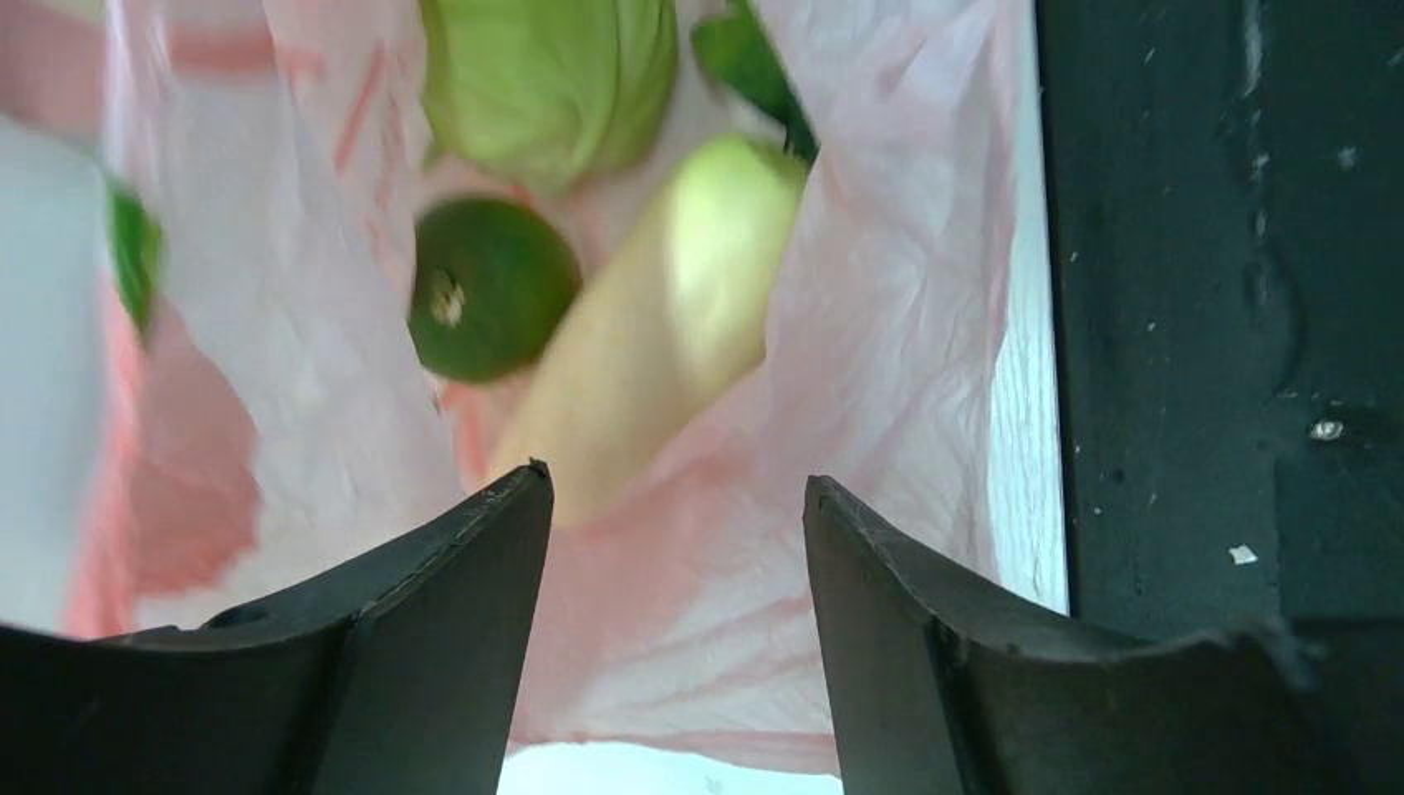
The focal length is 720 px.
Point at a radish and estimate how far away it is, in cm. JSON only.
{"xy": [663, 317], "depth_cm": 24.3}
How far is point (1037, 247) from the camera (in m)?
0.26
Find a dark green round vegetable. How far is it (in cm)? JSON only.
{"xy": [492, 287], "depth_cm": 26.2}
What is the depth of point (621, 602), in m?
0.29
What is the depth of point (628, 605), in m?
0.29
